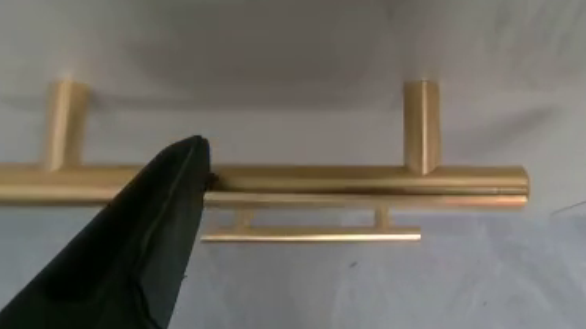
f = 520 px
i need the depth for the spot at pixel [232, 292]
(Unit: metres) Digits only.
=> 0.55
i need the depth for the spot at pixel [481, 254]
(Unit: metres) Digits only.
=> 0.52
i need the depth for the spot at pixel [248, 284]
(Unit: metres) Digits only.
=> 0.55
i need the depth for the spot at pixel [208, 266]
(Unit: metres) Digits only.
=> 0.56
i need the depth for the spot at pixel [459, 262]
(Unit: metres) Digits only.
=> 0.52
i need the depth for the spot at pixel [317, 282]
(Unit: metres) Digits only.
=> 0.54
